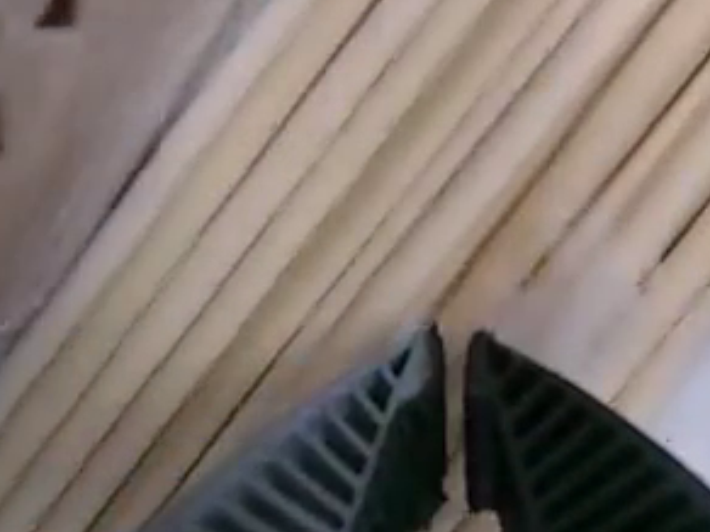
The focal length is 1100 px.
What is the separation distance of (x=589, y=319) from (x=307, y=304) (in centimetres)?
3.9

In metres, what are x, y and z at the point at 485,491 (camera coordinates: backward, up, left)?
(-0.120, -0.024, -0.014)

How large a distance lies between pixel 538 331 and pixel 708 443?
0.027 meters

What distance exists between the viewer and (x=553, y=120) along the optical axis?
140 mm

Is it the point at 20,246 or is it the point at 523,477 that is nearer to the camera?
the point at 523,477

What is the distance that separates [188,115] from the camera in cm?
15.3

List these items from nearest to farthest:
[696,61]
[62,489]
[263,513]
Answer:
[263,513] → [696,61] → [62,489]

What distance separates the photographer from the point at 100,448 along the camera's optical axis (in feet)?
0.552

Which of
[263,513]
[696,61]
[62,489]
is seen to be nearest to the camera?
[263,513]

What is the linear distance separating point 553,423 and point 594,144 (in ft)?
0.141

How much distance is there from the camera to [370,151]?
5.85 inches

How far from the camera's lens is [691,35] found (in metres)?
0.134

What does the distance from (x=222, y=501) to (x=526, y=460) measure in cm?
2.9

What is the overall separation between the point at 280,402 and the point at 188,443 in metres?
0.015

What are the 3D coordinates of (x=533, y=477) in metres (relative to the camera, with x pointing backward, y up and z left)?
(-0.106, -0.020, -0.017)

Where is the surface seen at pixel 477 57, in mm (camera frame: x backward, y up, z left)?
(-142, 27, -16)

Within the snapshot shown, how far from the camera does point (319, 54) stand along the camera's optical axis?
5.79 inches

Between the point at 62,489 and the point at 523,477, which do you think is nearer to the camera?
the point at 523,477

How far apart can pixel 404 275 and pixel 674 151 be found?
1.58 inches

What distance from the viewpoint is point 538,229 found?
14.4cm

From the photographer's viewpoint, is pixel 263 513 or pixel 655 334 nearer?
pixel 263 513

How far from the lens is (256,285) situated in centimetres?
15.6

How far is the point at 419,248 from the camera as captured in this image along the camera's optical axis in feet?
0.490
